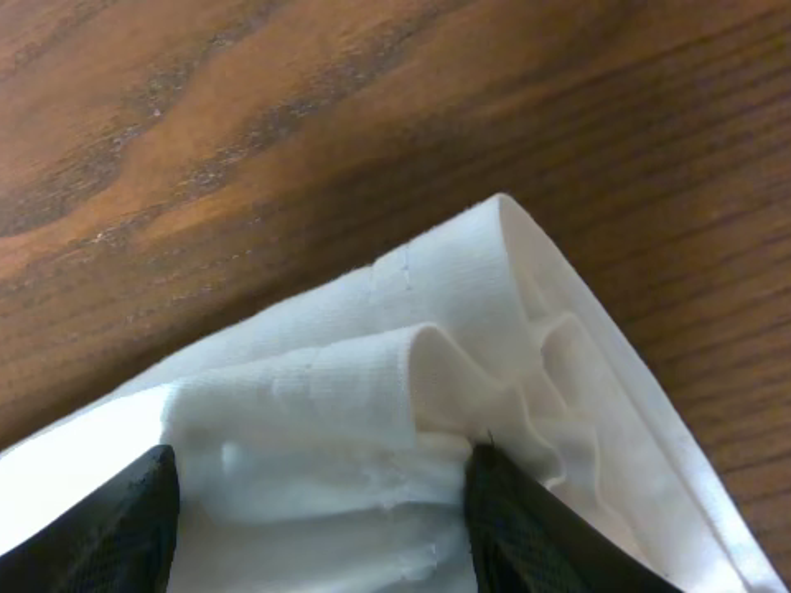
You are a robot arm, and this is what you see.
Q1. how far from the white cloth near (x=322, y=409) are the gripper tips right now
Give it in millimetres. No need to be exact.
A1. 16 mm

